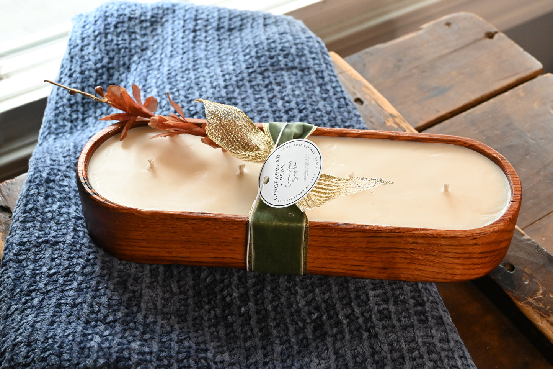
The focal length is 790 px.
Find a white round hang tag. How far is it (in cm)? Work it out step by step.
Pixel: (290, 172)
Edge pixels: (266, 204), (313, 143)
Apparent size = √((313 − 266)² + (204 − 143)²) = 77 px
True size ≈ 5.6 cm
Depth = focal length × true size / apparent size = 790 × 5.6 / 77 = 57.5 cm
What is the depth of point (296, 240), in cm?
56.2
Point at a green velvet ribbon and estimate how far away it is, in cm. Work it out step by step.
Pixel: (279, 222)
Edge pixels: (275, 273), (289, 123)
Apparent size = √((289 − 275)² + (273 − 123)²) = 151 px
True size ≈ 10.7 cm
Depth = focal length × true size / apparent size = 790 × 10.7 / 151 = 56.0 cm
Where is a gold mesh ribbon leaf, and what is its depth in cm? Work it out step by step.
Pixel: (336, 189)
Edge pixels: (296, 202), (391, 181)
Apparent size = √((391 − 296)² + (202 − 181)²) = 97 px
True size ≈ 7.0 cm
Depth = focal length × true size / apparent size = 790 × 7.0 / 97 = 57.0 cm
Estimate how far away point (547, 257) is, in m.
0.640
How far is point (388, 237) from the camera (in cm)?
55.4
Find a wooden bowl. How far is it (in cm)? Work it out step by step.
Pixel: (322, 236)
Edge pixels: (87, 223), (511, 236)
Apparent size = √((511 − 87)² + (236 − 223)²) = 424 px
True size ≈ 30.5 cm
Depth = focal length × true size / apparent size = 790 × 30.5 / 424 = 56.8 cm
